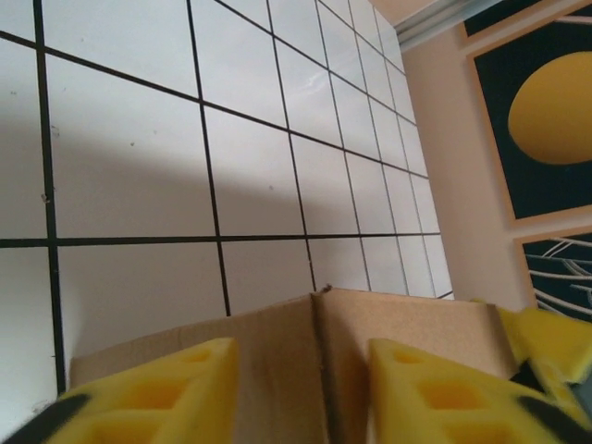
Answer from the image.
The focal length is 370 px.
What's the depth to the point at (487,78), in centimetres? About 65.5 centimetres from the camera.
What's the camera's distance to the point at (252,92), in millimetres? I'd estimate 310 millimetres.
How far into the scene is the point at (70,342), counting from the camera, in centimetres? Around 16.6 centimetres.
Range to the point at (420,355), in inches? Maybe 3.2 inches.
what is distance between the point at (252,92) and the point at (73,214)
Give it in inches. roughly 7.2 inches
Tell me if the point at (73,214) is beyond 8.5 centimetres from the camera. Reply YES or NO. YES
